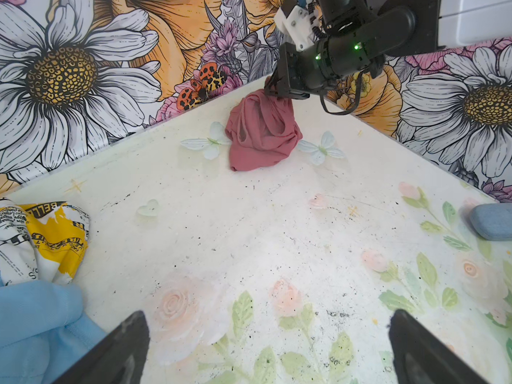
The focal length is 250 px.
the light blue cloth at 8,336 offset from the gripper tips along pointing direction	8.6 centimetres
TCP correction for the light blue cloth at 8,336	24.1 centimetres to the left and 13.0 centimetres down
